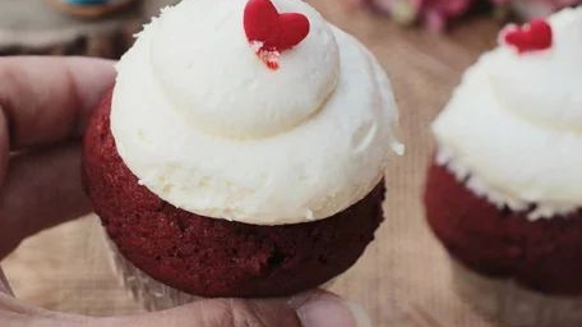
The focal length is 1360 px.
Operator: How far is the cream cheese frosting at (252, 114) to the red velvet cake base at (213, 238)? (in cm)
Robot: 3.1 cm.
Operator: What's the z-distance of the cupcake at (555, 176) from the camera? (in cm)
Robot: 35.1 cm.
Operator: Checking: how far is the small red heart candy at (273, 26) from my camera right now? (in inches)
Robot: 10.7 in.
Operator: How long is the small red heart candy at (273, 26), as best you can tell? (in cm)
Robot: 1.3 cm.
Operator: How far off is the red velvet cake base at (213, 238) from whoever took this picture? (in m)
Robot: 0.286 m.
